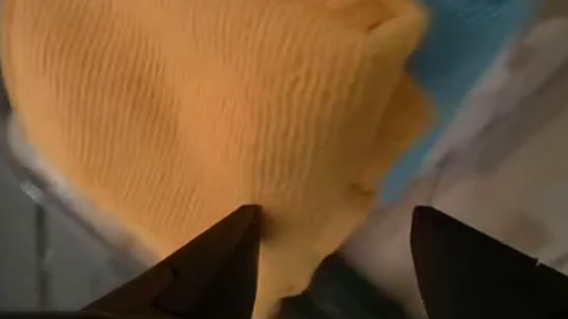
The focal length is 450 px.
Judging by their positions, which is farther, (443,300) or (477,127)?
(477,127)

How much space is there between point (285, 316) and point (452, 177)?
0.526 feet

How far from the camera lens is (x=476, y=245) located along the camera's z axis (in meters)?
0.08

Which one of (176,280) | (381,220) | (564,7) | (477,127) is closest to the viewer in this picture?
(176,280)

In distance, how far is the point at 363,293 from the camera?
0.863 feet

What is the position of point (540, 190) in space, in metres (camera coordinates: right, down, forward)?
(0.104, 0.012, 0.178)

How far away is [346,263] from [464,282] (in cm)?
19.1

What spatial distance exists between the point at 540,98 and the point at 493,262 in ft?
0.36

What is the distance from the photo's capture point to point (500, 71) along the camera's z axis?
16.1cm

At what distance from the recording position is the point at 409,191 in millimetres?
213

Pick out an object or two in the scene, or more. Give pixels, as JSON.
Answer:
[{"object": "orange towel", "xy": [175, 64]}]

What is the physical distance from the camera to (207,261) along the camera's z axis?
7.5cm

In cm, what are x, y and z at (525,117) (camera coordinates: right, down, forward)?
(9.1, -1.6, 16.5)

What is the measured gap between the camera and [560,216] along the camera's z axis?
0.18 metres

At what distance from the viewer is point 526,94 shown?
0.16m

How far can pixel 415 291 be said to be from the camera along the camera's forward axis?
25.1 cm

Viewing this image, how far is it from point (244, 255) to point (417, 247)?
0.131 ft
